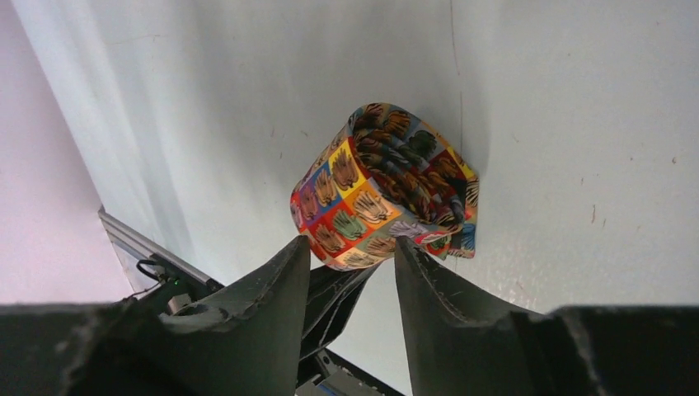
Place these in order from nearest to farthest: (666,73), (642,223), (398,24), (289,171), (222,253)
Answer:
(666,73) → (642,223) → (398,24) → (289,171) → (222,253)

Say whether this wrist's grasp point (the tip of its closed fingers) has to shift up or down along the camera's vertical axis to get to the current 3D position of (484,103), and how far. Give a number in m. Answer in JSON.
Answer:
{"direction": "up", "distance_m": 0.066}

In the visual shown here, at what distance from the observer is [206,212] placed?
0.416m

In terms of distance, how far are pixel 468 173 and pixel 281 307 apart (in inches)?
5.38

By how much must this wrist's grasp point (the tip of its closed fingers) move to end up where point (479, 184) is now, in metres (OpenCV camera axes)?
(0.072, -0.026, 0.049)

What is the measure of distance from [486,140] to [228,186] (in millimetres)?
264

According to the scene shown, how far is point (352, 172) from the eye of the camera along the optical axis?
165mm

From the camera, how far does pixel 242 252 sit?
1.327 feet

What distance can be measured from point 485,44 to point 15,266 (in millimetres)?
824

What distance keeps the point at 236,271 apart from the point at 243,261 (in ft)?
0.106

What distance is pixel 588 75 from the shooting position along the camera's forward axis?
0.148 m

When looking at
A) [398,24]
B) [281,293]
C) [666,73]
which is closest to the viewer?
[281,293]

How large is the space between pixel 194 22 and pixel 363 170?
22.3cm

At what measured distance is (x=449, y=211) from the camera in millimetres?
200

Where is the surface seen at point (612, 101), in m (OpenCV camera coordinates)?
(0.109, -0.040, 0.147)

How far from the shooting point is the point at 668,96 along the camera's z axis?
136 mm

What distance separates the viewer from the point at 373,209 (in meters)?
0.167

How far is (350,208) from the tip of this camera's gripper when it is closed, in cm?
2.7

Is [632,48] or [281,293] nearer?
[281,293]

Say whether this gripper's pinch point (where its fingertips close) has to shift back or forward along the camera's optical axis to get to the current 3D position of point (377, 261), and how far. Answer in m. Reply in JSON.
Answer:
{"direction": "forward", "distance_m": 0.049}

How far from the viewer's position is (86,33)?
40.7 cm

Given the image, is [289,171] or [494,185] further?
[289,171]

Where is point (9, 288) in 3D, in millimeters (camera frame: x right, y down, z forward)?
(-608, 159, 623)

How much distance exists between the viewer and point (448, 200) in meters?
0.202

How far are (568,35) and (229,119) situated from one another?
0.848 ft

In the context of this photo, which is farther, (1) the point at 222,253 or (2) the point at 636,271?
(1) the point at 222,253

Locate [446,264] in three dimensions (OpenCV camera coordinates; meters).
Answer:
(0.062, 0.044, 0.237)
